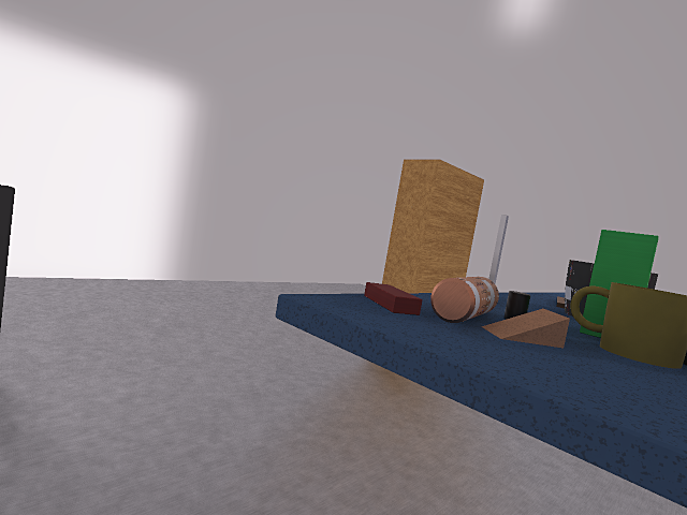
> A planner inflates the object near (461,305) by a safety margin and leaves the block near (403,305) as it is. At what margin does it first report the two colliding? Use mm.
11
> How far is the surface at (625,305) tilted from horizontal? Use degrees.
89
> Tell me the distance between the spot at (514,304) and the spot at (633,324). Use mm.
142
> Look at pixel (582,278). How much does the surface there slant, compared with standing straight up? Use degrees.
3
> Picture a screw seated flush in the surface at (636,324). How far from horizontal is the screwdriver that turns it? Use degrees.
2
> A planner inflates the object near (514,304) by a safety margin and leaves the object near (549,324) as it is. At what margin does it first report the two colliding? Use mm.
66
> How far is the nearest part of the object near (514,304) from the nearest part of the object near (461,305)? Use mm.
14
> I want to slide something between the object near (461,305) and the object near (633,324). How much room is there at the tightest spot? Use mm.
88
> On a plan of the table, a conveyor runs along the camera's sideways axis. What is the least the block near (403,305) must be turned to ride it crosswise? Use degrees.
19
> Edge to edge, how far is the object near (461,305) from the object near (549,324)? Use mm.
15
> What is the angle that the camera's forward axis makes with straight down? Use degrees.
86
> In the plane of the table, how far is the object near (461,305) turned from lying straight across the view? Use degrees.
57
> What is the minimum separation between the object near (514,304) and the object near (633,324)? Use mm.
51
